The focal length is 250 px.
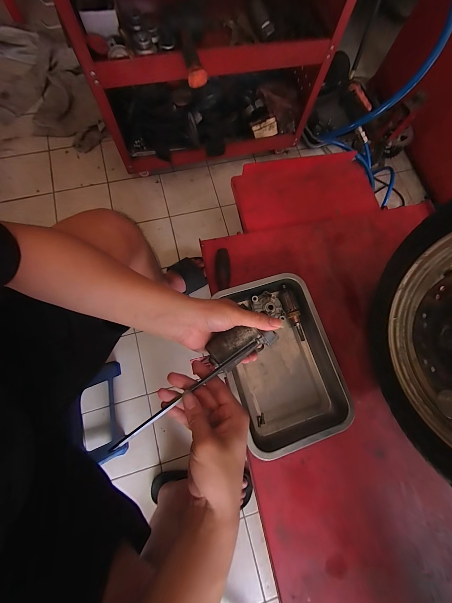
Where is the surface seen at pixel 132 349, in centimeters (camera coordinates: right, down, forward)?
(-30.5, 15.5, 82.8)

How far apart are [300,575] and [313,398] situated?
28.9cm

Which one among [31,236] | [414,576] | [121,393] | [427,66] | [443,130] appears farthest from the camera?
[443,130]

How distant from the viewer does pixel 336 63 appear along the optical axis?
70.7 cm

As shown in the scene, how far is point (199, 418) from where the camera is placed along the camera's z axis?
11.49 inches

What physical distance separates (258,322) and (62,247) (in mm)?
256

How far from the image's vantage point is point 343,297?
577 mm

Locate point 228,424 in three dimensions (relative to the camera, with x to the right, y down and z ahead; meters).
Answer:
(0.003, 0.141, 0.291)

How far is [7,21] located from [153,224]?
4.153ft

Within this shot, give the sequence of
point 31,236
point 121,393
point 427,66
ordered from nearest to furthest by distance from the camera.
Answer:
point 31,236 → point 427,66 → point 121,393

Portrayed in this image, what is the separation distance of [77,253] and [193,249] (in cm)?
61.6

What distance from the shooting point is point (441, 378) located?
1.141 feet

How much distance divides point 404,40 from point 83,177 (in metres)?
1.37

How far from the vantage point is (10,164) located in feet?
3.19

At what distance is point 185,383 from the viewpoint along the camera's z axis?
31.7cm

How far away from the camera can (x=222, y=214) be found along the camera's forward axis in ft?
3.15

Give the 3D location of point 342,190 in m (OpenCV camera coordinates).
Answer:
(0.303, -0.287, 0.624)

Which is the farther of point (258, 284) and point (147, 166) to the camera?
point (147, 166)

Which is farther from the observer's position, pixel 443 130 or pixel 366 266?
pixel 443 130

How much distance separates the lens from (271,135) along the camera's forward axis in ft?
3.02

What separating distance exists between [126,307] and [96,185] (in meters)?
0.88

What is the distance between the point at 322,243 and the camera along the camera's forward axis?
0.58 metres

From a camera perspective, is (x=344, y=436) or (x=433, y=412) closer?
(x=433, y=412)
